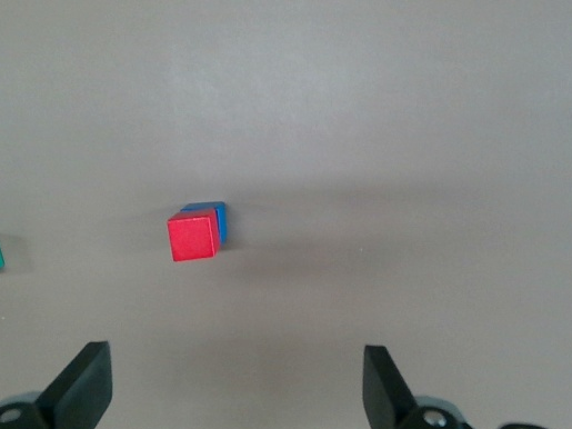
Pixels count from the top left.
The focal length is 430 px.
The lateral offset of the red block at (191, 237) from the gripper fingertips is 74 mm left.
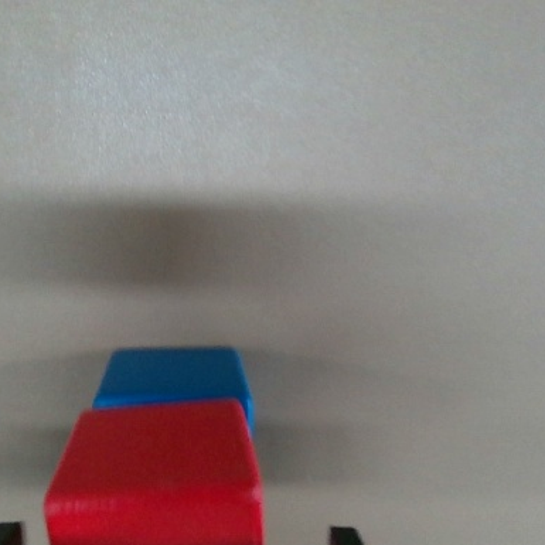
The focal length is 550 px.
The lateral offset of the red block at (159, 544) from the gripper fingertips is 3 mm left.
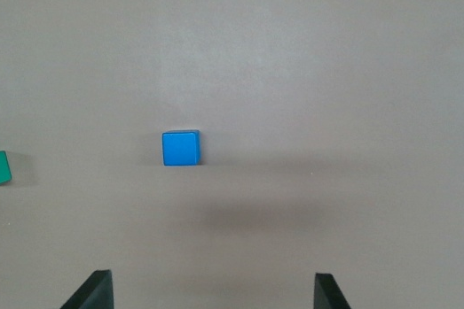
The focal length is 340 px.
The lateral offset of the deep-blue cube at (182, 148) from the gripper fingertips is 70 mm left.
